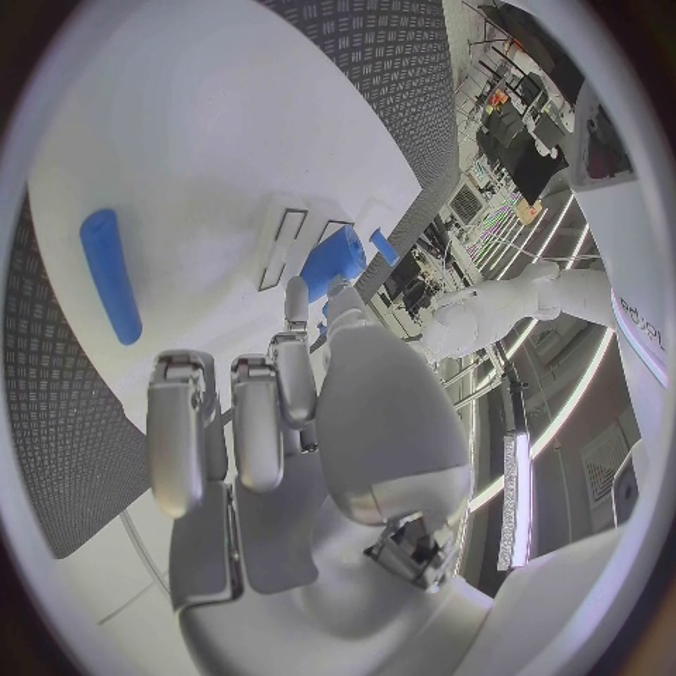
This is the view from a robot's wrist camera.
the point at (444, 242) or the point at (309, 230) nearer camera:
the point at (309, 230)
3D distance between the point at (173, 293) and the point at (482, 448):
324.1 cm
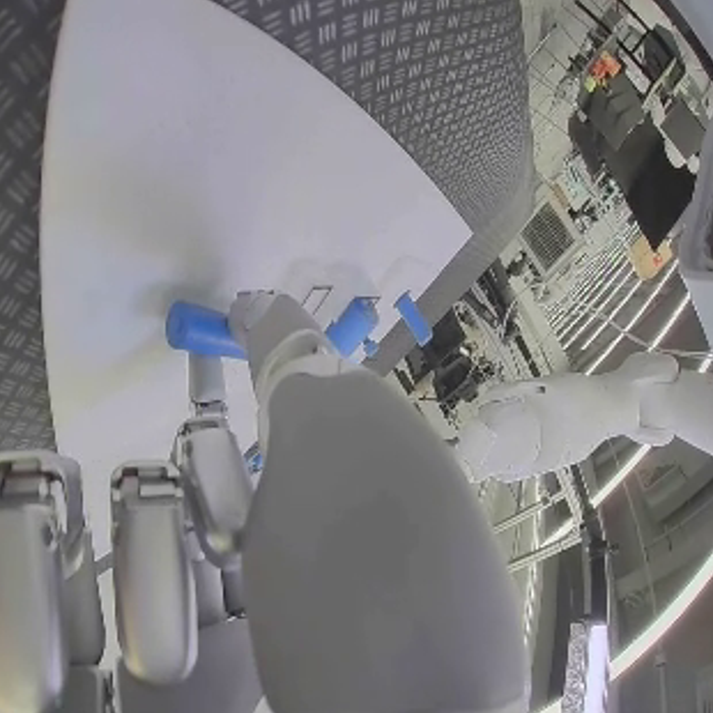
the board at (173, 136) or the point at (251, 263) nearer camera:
the board at (173, 136)
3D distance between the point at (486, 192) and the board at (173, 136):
28.9 cm
